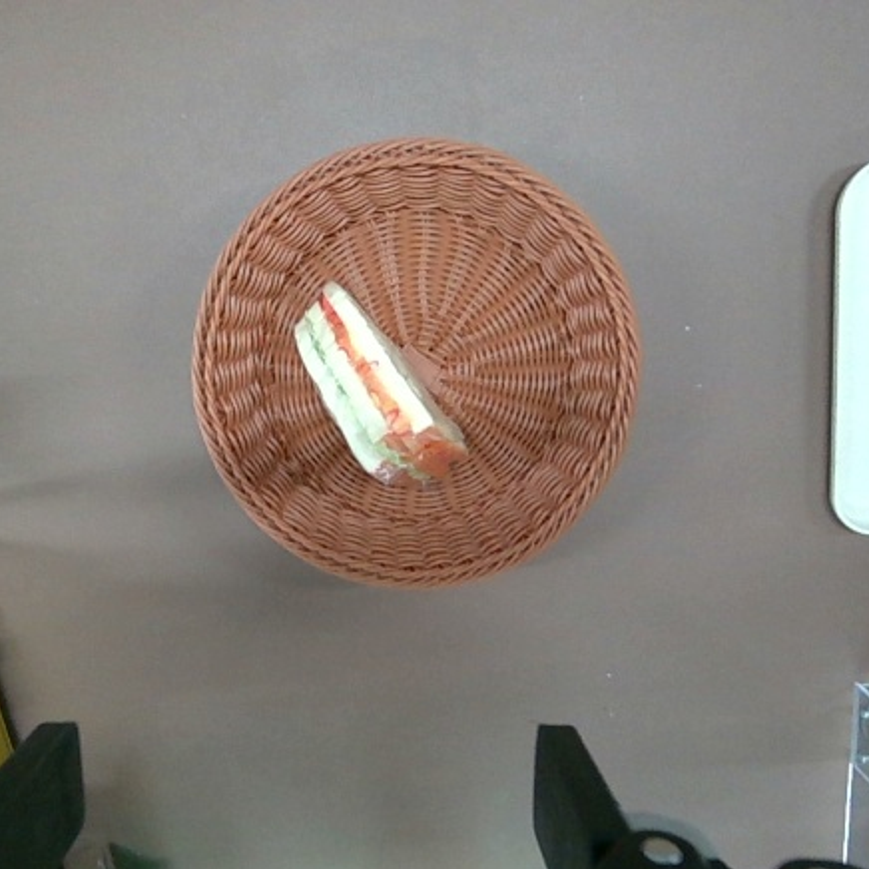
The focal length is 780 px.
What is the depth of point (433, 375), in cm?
54.3
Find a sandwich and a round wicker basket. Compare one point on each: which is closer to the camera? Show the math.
Sandwich: at (377, 389), depth ~ 45.9 cm
Round wicker basket: at (527, 299), depth ~ 53.0 cm
Comparison: 45.9 < 53.0
Answer: sandwich
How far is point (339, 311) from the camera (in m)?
0.503
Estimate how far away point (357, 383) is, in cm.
46.9
